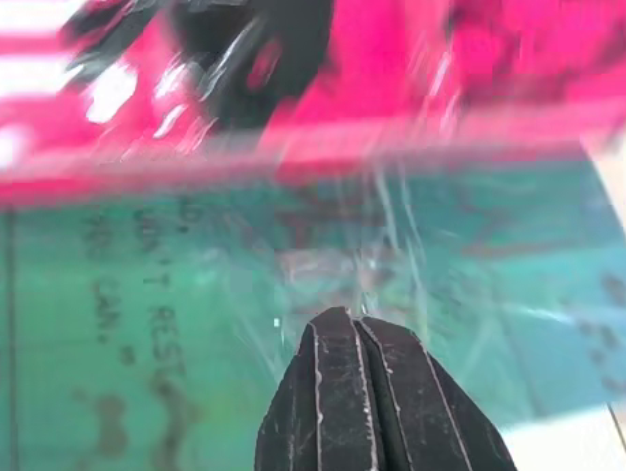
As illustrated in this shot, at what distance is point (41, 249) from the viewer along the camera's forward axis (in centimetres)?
14.0

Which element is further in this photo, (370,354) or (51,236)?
(51,236)

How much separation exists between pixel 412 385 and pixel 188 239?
0.331 feet

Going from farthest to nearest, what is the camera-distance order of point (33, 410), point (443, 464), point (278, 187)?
point (278, 187) > point (33, 410) > point (443, 464)

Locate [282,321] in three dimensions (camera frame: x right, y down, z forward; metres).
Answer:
(-0.009, 0.025, 0.156)

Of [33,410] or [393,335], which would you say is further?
[33,410]

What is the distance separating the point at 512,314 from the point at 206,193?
11.2cm

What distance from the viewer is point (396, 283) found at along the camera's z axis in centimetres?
17.6

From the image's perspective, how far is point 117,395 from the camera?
5.17 inches

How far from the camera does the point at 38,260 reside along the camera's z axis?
13.9 cm

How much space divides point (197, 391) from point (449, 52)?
0.131 metres

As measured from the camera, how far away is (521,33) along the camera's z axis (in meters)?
0.177

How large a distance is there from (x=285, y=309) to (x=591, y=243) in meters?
0.138

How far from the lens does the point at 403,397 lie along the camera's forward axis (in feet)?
0.222

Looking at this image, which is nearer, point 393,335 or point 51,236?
point 393,335

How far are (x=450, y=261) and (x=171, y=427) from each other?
0.108 meters

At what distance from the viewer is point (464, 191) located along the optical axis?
0.675 feet

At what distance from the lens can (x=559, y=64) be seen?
175 mm

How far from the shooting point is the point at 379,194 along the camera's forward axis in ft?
0.622

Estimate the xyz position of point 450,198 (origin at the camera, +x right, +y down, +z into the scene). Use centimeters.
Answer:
(5.1, -1.3, 20.2)

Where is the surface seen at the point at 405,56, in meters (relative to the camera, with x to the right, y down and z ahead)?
(0.030, -0.058, 0.178)

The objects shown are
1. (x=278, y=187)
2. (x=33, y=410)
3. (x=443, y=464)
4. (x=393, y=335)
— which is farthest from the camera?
(x=278, y=187)

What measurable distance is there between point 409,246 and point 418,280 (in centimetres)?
1.2
